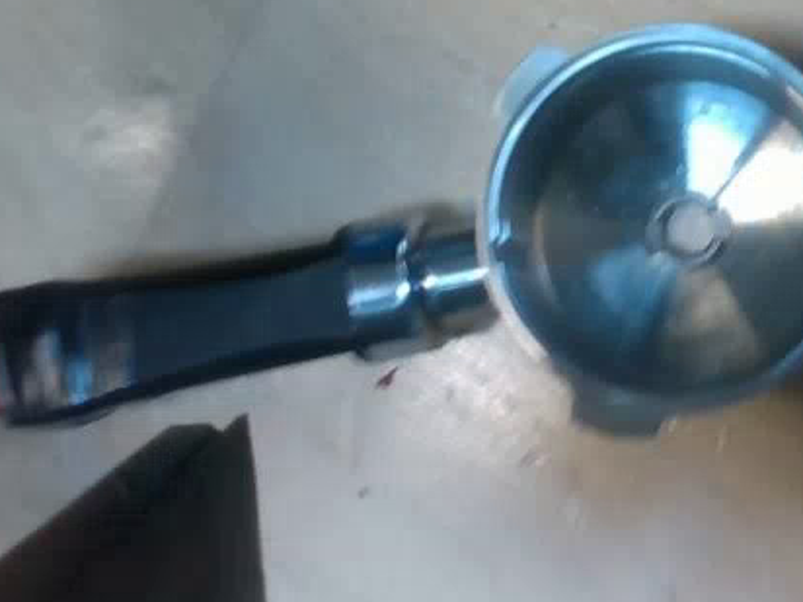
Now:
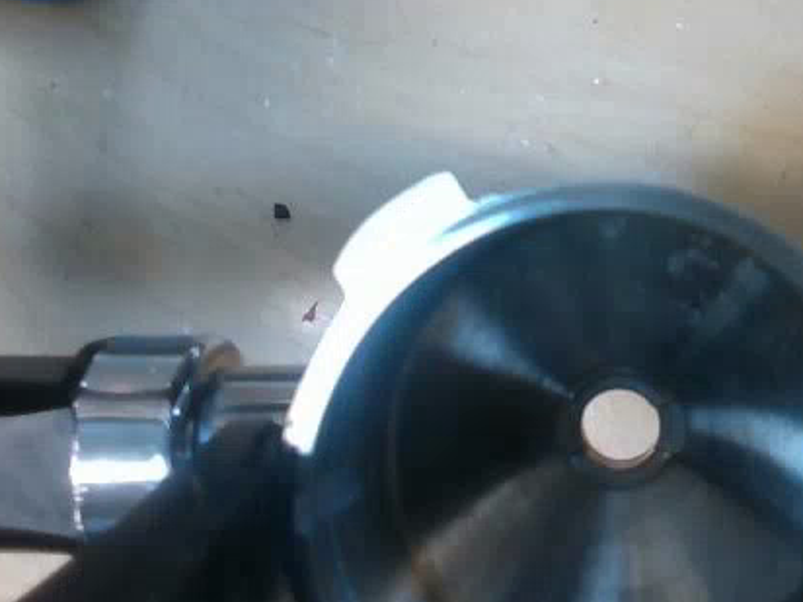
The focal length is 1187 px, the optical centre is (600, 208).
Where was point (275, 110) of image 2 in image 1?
[398, 140]
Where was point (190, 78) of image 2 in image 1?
[308, 84]
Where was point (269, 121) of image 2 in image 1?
[389, 152]
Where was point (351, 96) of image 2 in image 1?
[487, 144]
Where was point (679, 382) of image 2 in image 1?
moved
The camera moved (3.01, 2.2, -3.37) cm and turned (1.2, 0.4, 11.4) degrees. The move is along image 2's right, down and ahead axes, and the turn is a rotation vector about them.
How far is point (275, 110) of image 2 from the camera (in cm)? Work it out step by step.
Same point in image 1: (398, 140)
Lens distortion: small
Corrected for the turn = (398, 140) rotated by (-1.2, -0.4, -11.4) degrees = (383, 207)
Parallax in x = 383 - 275 = 108 px
Pixels from centre = 383 - 600 = -217 px
Depth = (focal length * move right - pixels from centre * move ahead) / parallax = (1187 * 3.01 - (-217) * (-3.37)) / 108 = (3572.87 - 731.29) / 108 = 2841.58 / 108 = 26.3 cm
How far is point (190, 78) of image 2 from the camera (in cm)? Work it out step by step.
Same point in image 1: (308, 84)
Lens distortion: small
Corrected for the turn = (308, 84) rotated by (-1.2, -0.4, -11.4) degrees = (283, 170)
Parallax in x = 283 - 190 = 93 px
Pixels from centre = 283 - 600 = -317 px
Depth = (focal length * move right - pixels from centre * move ahead) / parallax = (1187 * 3.01 - (-317) * (-3.37)) / 93 = (3572.87 - 1068.29) / 93 = 2504.58 / 93 = 26.9 cm
